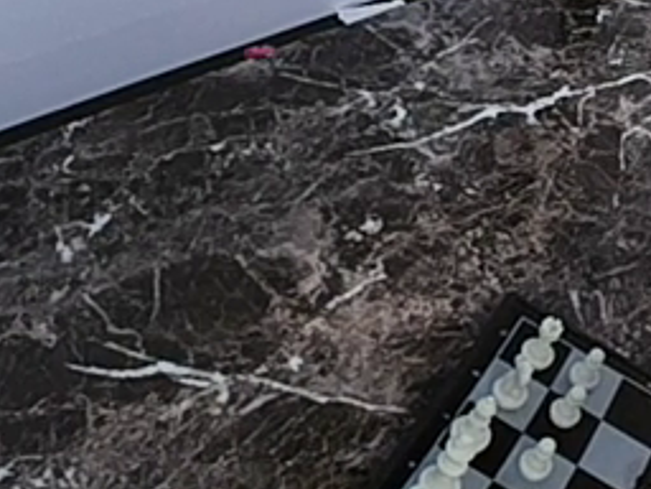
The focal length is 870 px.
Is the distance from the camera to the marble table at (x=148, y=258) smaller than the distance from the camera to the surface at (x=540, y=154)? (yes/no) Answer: Yes
